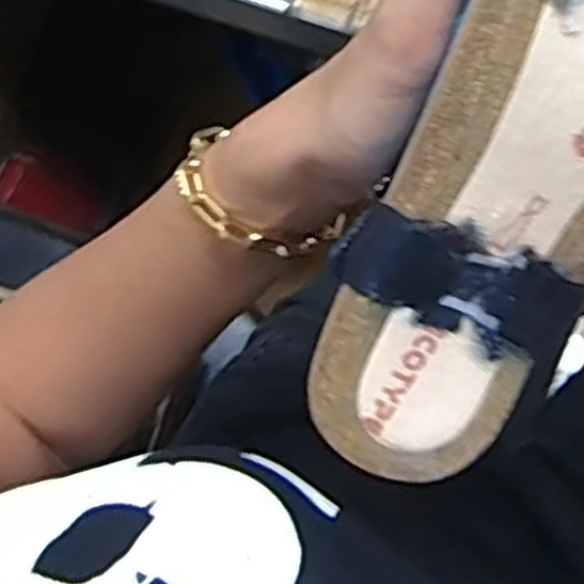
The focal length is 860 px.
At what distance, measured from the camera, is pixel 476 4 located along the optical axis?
0.181 metres

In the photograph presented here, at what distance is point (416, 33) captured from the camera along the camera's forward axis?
0.198 meters

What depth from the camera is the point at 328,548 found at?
25.9 centimetres

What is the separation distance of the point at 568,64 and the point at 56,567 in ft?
0.560

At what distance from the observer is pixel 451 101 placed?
0.635ft

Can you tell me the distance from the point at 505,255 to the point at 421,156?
3.3cm

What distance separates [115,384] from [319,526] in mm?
126

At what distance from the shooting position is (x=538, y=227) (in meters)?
0.209

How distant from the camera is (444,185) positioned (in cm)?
20.7

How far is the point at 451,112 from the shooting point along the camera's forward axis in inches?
7.66

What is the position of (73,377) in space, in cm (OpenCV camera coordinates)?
(-8.1, 2.9, 35.7)

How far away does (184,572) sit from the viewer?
0.239m

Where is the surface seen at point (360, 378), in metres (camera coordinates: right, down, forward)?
(0.019, 0.022, 0.239)

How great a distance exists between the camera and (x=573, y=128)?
189mm

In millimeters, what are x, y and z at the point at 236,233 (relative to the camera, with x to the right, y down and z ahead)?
(-17, -20, 289)

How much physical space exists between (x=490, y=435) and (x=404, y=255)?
6.4 centimetres
